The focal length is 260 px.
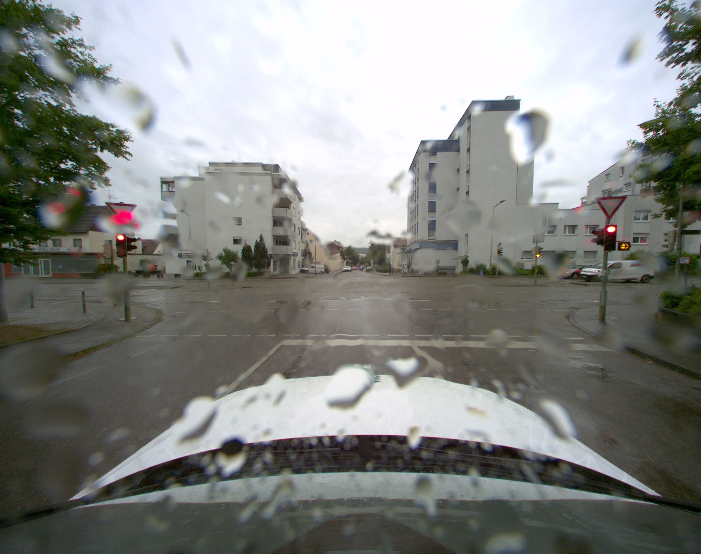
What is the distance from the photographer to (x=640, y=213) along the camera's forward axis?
1282 inches

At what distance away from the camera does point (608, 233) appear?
110ft

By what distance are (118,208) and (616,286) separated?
30.2 metres

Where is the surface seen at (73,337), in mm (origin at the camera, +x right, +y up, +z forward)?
(-7209, -1569, 6704)

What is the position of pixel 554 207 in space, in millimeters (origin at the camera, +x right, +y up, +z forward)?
(25563, 8606, 33689)

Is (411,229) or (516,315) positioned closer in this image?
(516,315)

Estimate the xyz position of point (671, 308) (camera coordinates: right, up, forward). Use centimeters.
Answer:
(897, -92, 743)

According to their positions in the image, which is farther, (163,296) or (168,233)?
(168,233)

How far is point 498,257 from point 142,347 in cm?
3340

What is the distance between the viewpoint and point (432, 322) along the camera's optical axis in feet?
27.6

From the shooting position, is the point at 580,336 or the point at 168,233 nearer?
the point at 580,336

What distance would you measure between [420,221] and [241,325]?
35576 mm

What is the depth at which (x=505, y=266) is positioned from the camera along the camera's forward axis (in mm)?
31556

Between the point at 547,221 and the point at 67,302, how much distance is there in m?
46.3

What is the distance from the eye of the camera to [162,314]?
1178 cm

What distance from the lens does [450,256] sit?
129 ft

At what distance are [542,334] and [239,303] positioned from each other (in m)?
13.9

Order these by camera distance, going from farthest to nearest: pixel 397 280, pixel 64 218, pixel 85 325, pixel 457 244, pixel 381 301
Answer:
pixel 457 244 > pixel 397 280 > pixel 381 301 > pixel 85 325 > pixel 64 218

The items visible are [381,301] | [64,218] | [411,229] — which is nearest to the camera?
[64,218]

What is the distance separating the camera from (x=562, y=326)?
7833mm

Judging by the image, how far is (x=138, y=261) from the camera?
4224 cm

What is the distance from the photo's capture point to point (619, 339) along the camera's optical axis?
5678mm

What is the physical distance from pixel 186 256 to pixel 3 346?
3634cm
